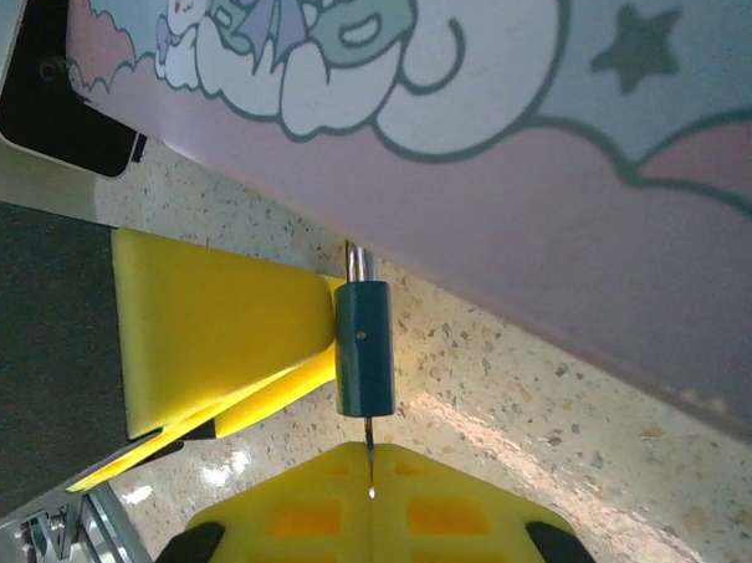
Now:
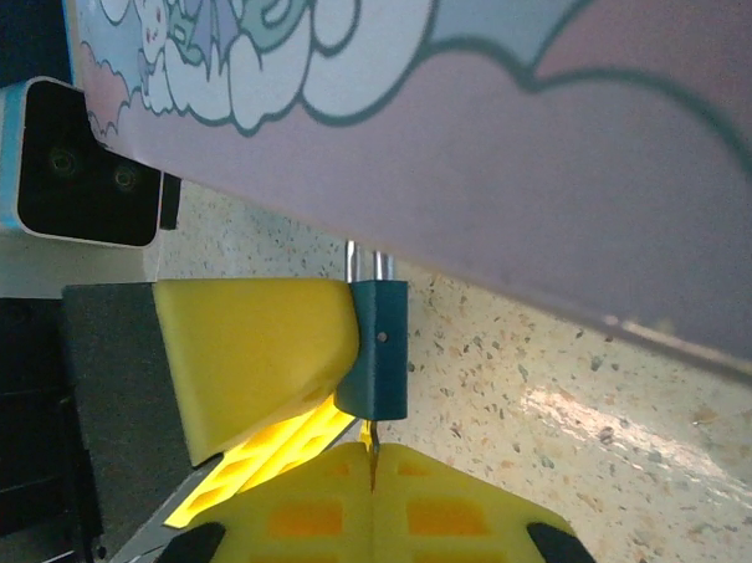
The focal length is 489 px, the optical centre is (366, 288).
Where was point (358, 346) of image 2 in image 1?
moved
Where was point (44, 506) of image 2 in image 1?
out of view
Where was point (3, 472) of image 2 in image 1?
out of view
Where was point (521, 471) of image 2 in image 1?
[461, 458]
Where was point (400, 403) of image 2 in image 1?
moved
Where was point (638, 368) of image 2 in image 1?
[601, 381]
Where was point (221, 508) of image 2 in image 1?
on the gripper
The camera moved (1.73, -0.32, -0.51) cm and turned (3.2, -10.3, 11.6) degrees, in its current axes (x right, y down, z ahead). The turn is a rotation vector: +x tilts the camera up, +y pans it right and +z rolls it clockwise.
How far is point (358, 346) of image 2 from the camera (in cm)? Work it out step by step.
In image 1: it moved, so can't triangulate
Depth by eye ~ 9.2 cm
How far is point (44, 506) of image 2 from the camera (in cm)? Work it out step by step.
In image 1: out of view, so can't triangulate
Depth by eye ~ 11.4 cm
